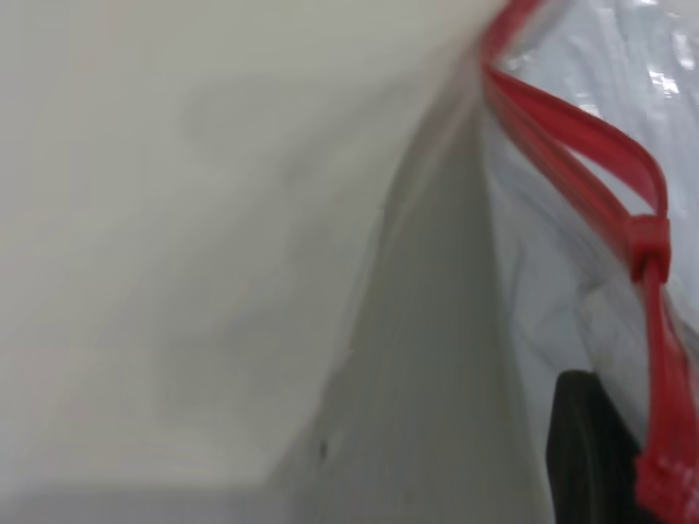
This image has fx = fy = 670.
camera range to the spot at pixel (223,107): 23.2 centimeters
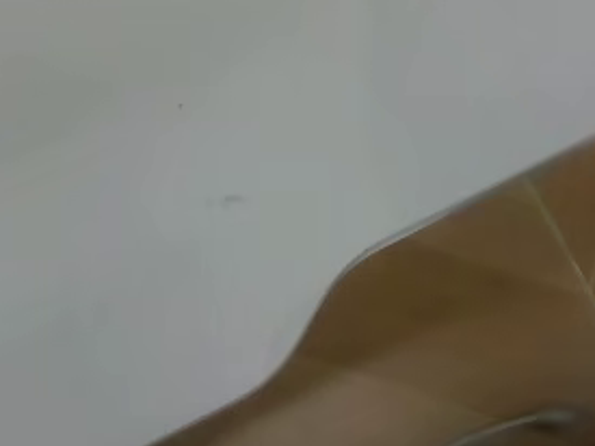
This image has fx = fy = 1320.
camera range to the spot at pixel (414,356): 123.9 centimeters
